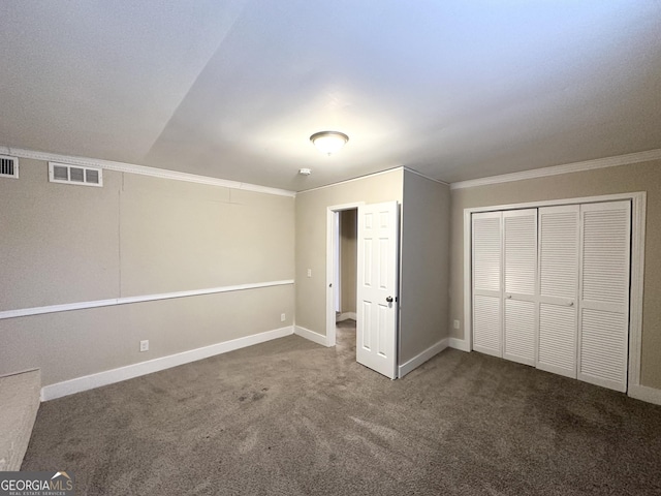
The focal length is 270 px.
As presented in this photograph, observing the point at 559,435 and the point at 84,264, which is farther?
the point at 84,264

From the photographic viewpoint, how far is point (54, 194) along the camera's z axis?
8.90 feet

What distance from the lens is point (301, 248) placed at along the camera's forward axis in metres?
4.63

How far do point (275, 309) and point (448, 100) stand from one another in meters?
3.75

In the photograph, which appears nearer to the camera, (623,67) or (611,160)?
(623,67)

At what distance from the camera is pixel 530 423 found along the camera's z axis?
7.75 feet

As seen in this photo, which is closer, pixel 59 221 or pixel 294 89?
pixel 294 89

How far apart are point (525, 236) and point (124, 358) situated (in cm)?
503

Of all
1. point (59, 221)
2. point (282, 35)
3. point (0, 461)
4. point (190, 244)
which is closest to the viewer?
point (282, 35)

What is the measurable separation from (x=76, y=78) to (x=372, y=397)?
328 centimetres

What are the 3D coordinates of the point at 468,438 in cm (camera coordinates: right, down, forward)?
(109, 151, 217)

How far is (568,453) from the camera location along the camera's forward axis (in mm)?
2020

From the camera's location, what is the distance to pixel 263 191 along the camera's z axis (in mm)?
4297

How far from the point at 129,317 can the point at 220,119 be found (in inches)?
102

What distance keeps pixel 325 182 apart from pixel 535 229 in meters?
2.77

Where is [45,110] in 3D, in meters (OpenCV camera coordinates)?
(-1.90, -0.92, 1.83)

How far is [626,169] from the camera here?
9.21 feet

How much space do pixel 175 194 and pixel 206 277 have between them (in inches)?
44.9

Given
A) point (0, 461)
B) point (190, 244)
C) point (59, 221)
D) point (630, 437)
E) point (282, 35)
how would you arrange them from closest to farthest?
point (282, 35) < point (0, 461) < point (630, 437) < point (59, 221) < point (190, 244)

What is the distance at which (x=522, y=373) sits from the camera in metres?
3.27

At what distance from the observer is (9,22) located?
1.10 metres

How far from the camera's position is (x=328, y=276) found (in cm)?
413

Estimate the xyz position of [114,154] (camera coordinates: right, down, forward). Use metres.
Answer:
(-2.17, -0.94, 2.75)
